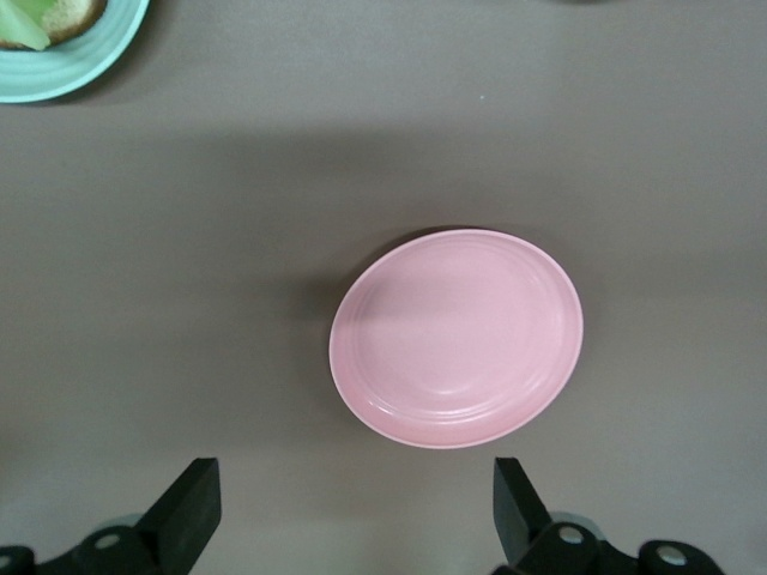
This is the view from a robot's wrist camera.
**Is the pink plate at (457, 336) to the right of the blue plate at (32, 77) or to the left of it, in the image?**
right

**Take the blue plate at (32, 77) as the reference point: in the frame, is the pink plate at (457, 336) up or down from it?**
down

